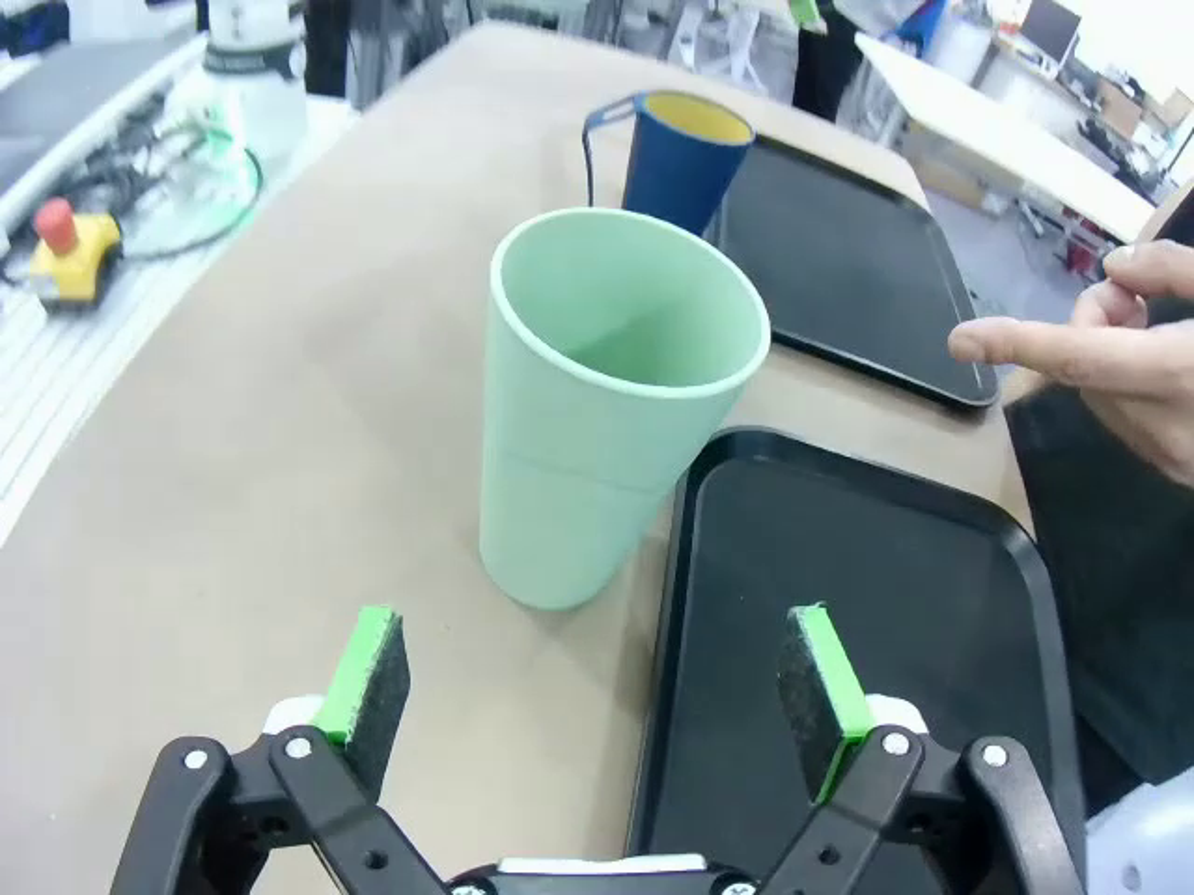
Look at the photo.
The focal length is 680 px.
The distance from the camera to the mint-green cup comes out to 10.2 inches.
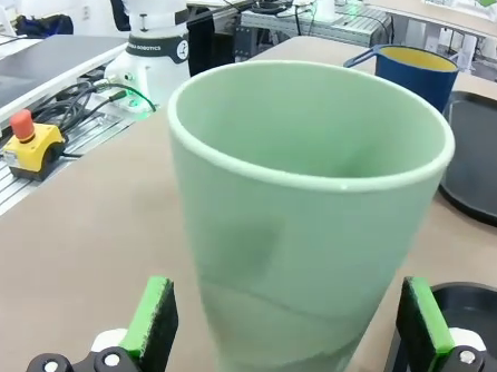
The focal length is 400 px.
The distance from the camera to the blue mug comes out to 12.5 inches.
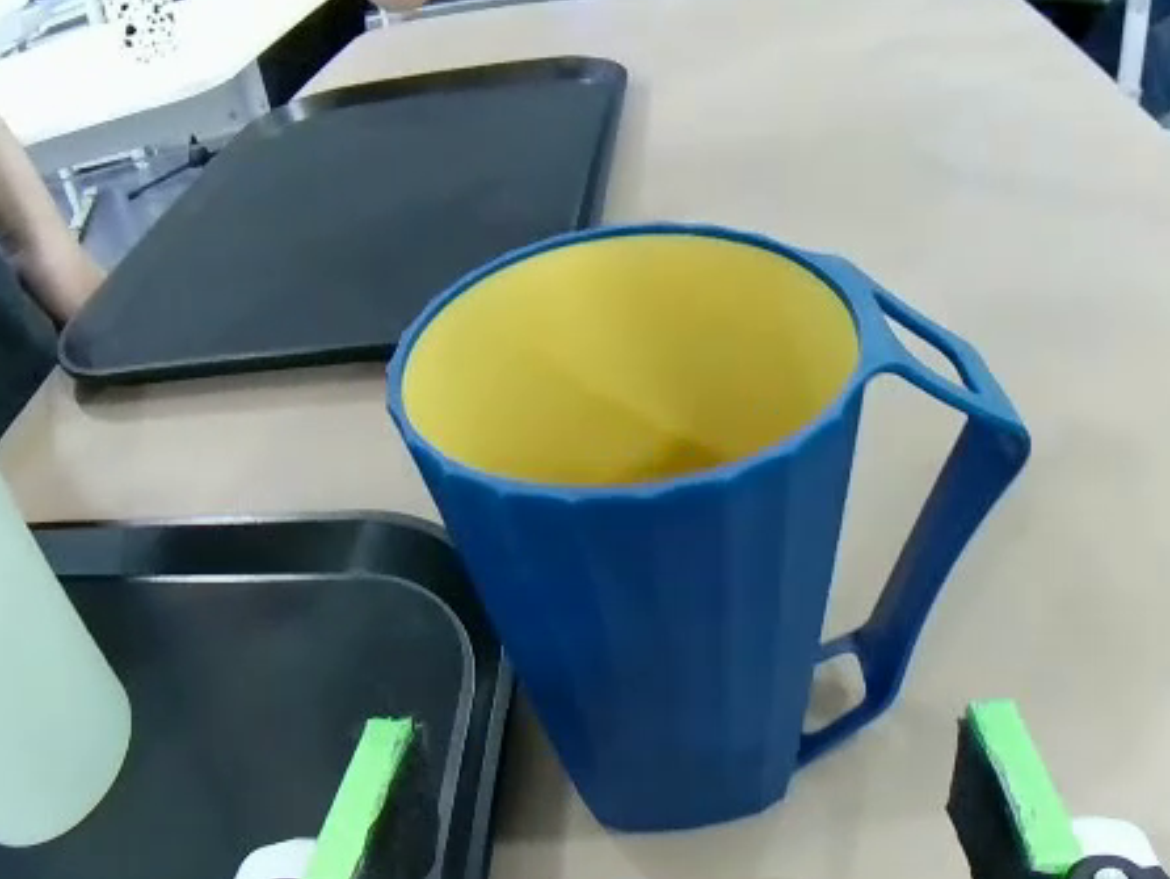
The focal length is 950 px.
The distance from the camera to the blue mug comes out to 7.9 inches.
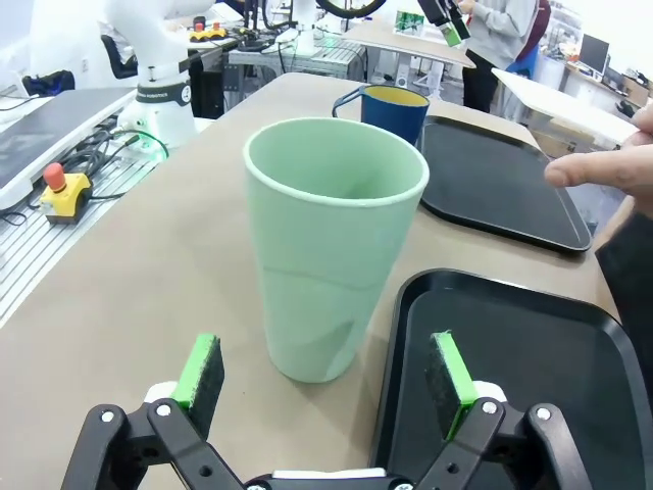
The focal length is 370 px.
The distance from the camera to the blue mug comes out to 14.4 inches.
